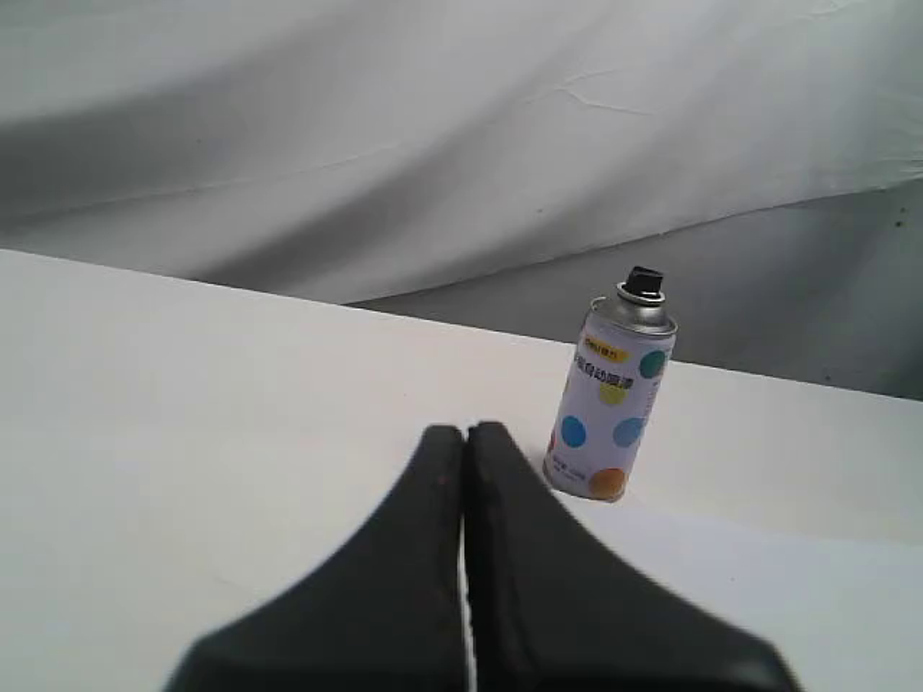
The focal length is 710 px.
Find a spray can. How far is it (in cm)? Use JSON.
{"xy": [613, 408], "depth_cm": 46.5}
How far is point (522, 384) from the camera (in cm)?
63.6
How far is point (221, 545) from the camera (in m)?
0.395
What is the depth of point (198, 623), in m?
0.347
